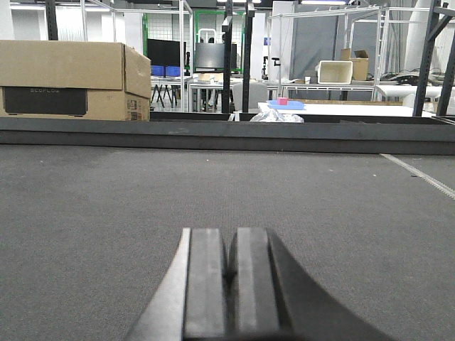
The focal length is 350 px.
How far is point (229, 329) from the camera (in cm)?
7.5
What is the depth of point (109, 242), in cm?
48.9
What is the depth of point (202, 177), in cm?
75.5
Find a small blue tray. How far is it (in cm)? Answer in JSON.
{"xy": [293, 106], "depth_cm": 218.3}
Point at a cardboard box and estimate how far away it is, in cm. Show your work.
Location: (51, 79)
Edges: (74, 119), (75, 42)
Size in the image = √((75 - 74)² + (119 - 42)²) = 77 px
Physical size ≈ 20.9 cm
Depth = focal length × physical size / size in the image = 350 × 20.9 / 77 = 95.0 cm
